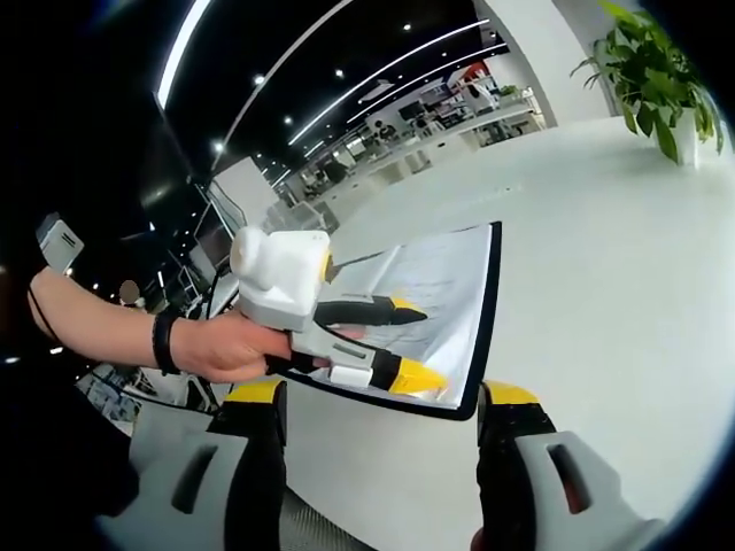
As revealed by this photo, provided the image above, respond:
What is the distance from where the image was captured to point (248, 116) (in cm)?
315.2

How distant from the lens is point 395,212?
2.364 ft

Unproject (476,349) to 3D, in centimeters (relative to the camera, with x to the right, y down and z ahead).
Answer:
(9.6, 6.6, 21.4)

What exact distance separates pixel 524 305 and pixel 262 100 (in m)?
4.659

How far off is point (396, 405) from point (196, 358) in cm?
19.5

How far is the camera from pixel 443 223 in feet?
1.566

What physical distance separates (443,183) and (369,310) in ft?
2.024

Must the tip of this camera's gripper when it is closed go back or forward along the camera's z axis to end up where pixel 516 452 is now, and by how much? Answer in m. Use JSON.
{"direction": "back", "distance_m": 0.079}

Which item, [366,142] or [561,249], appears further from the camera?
[366,142]

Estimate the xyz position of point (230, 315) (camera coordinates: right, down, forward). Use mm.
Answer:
(-126, 30, 181)

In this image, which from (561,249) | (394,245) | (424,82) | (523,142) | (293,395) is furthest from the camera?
(424,82)

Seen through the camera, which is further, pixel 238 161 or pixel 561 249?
pixel 238 161

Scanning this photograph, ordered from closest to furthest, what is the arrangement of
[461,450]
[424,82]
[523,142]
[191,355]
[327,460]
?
[461,450] < [191,355] < [327,460] < [523,142] < [424,82]

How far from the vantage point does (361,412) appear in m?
0.229

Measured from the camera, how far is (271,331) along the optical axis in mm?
179

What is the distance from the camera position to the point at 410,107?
4272 millimetres

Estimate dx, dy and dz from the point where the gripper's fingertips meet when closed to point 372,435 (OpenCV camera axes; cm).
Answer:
(-0.8, 8.7, 7.4)

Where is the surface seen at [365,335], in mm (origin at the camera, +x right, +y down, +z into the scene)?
(-14, 72, 314)

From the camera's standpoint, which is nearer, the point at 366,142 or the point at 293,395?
the point at 293,395

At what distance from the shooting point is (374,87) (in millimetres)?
4338

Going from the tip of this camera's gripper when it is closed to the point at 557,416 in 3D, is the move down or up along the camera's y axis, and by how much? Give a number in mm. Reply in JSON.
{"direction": "down", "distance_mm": 37}

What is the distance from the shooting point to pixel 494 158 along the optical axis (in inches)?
25.90

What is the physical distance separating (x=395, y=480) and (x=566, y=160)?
26.63 inches

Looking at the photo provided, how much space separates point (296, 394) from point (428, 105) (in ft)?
17.582

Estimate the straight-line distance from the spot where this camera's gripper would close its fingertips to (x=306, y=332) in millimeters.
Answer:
85

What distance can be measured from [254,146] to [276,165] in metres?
0.688

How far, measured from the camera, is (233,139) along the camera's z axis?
135.73 inches
